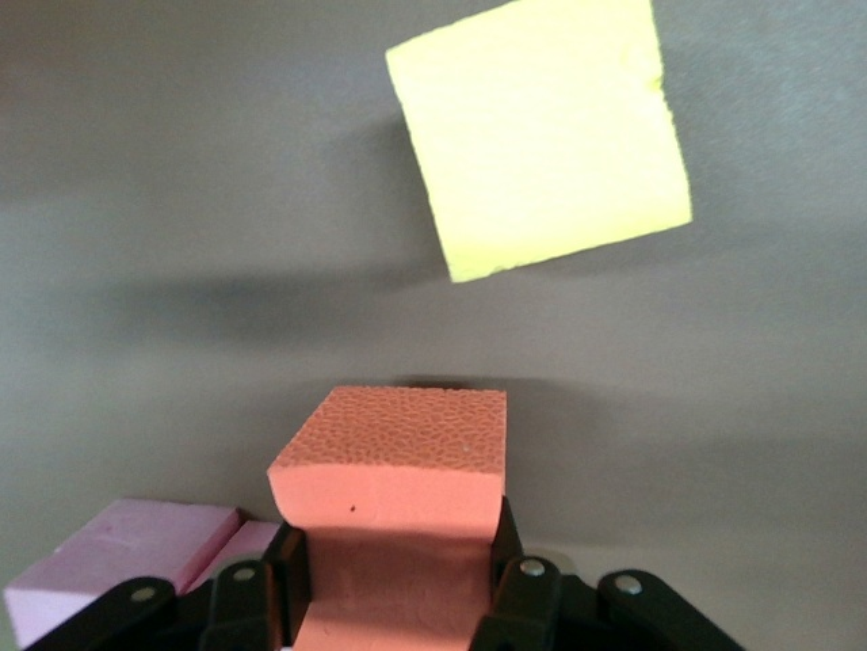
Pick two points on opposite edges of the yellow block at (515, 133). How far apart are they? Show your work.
Actual size ≈ 5.8 cm
Edges: (418, 159), (664, 95)
Apparent size = sqrt((664 - 418)^2 + (159 - 95)^2) = 254 px
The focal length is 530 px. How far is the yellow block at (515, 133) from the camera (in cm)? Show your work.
Distance from the camera = focal length * actual size / apparent size = 530 * 5.8 / 254 = 12.1 cm
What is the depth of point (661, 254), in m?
0.18
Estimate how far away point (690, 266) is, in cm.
18.1
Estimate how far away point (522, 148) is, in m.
0.12
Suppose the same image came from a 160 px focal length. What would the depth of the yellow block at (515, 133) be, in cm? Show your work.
Distance from the camera = focal length * actual size / apparent size = 160 * 5.8 / 254 = 3.7 cm
